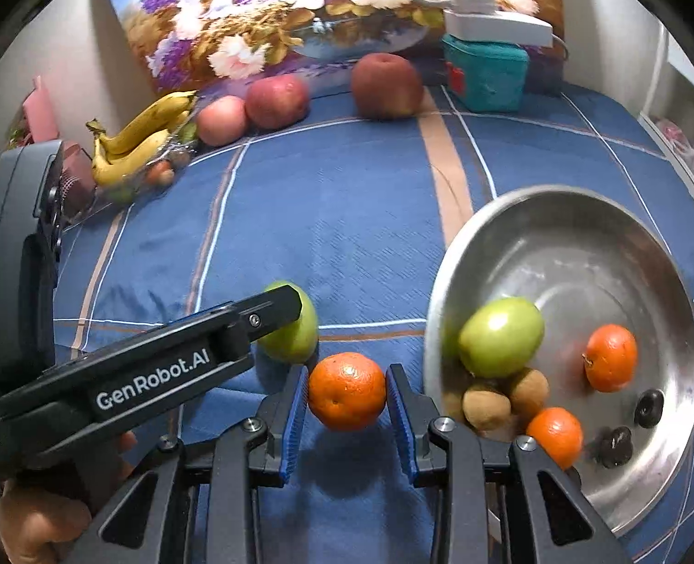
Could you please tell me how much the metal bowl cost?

The photo can't show its price.

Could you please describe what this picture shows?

A gripper holds a small orange citrus fruit beside a metal bowl containing green, orange, brown and dark items, with bananas and reddish fruit in the background.

What's the camera depth reading for the spot at x=392, y=267? No need to be exact.

0.18 m

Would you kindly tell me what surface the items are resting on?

A blue cloth with striped lines.

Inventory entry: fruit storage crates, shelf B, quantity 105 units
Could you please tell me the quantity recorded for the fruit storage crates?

105 units

State how much farther from the camera the round steel bowl at pixel x=575, y=242 is than the spot at x=184, y=458. No need to be exact.

0.10 m

What's nearer the camera in this picture, the small orange mandarin at pixel x=348, y=391 or the spot at x=338, y=169?

the small orange mandarin at pixel x=348, y=391

